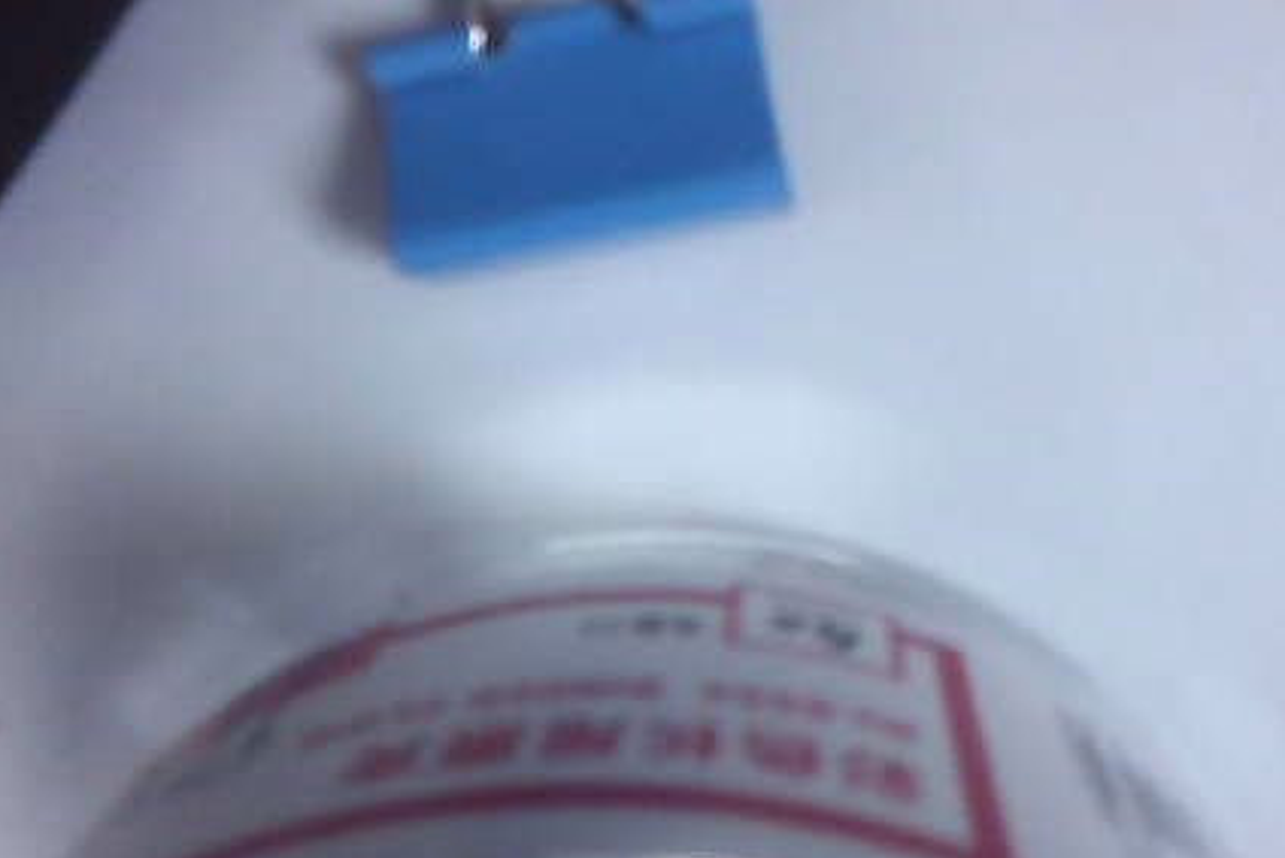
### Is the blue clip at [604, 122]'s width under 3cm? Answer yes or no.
Yes.

